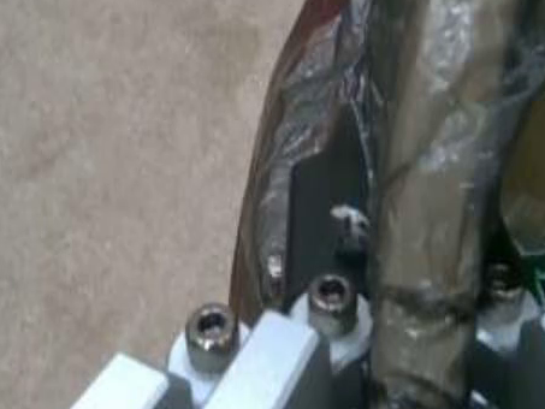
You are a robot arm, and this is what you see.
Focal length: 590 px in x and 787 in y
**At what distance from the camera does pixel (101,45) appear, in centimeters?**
Depth: 56.3cm.

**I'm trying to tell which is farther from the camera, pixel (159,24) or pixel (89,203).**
I think pixel (159,24).

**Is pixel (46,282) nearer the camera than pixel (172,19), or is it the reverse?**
Looks like pixel (46,282).

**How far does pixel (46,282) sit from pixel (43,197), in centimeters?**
My estimate is 5.9cm.

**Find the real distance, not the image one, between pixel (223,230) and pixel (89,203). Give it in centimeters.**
Looks like 11.1cm.

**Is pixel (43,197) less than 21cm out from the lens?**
no

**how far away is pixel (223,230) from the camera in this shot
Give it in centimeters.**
About 48.5cm.

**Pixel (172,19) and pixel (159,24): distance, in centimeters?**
Around 1.4cm.

